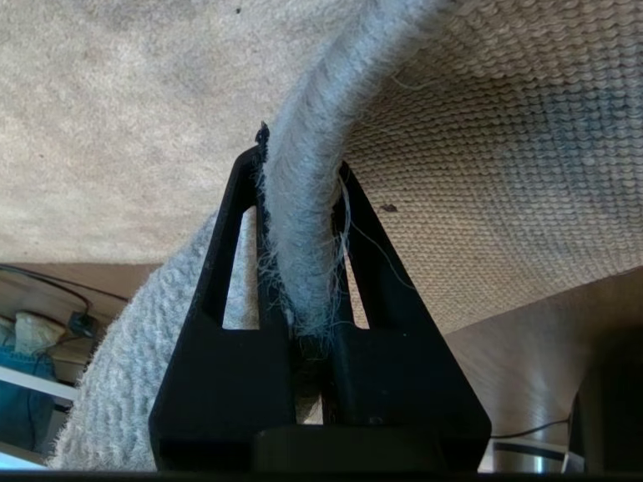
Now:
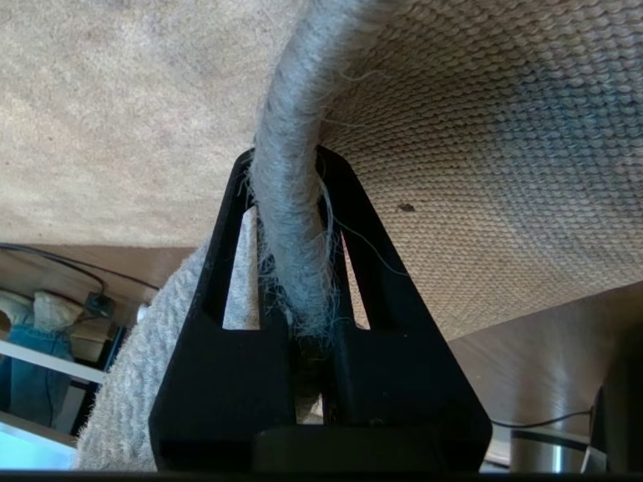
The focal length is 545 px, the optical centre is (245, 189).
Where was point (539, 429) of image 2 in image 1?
[519, 439]
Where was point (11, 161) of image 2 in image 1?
[0, 179]
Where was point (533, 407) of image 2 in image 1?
[513, 417]
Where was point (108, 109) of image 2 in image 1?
[100, 126]
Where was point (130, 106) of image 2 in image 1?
[123, 123]
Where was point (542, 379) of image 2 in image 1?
[521, 388]
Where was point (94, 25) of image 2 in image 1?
[91, 46]
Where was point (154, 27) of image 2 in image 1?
[150, 47]
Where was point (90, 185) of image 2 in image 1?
[79, 202]
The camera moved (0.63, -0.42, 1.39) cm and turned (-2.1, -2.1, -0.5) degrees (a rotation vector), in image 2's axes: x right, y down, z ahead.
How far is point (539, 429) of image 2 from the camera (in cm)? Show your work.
Match in image 1: (519, 439)
Lens distortion: small
With the camera's turn undone = (519, 439) rotated by (2.1, 2.1, 0.5) degrees = (538, 422)
Disparity in y = 422 - 429 = -7 px, too small to triangulate
Depth by eye ≈ 122.2 cm
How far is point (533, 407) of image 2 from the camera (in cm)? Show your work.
Match in image 1: (513, 417)
Lens distortion: small
With the camera's turn undone = (513, 417) rotated by (2.1, 2.1, 0.5) degrees = (532, 400)
Disparity in y = 400 - 407 = -7 px, too small to triangulate
Depth by eye ≈ 100.4 cm
